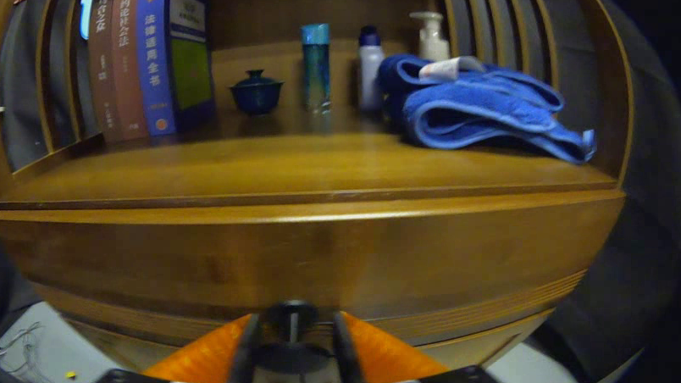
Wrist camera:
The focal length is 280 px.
Q: Estimate the camera's range to the countertop at [275, 171].
A: 13.7 centimeters.
Q: Estimate the camera's range to the folded blue towel at [478, 112].
A: 16.9 centimeters.
Q: Estimate the camera's range to the teal bottle at [315, 67].
A: 33.2 centimeters.
